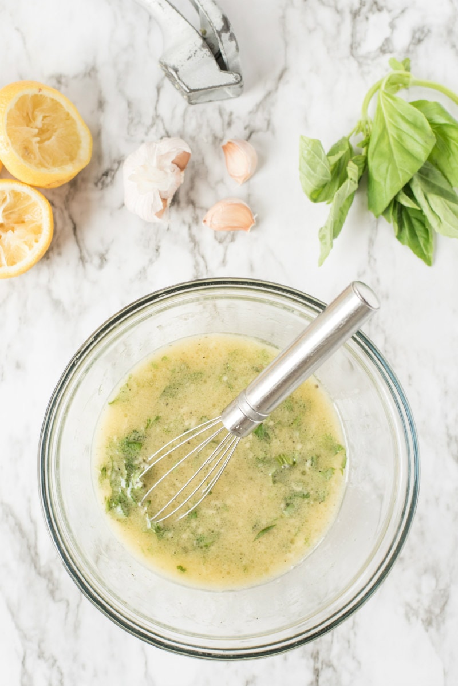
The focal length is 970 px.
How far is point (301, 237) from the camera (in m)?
0.68
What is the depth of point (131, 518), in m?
0.65
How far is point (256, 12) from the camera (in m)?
0.67
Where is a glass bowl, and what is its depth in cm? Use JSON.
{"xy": [277, 596], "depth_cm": 65.2}
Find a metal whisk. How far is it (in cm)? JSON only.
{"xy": [260, 398], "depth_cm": 55.5}
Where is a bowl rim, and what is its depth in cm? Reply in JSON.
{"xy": [271, 645], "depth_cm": 61.3}
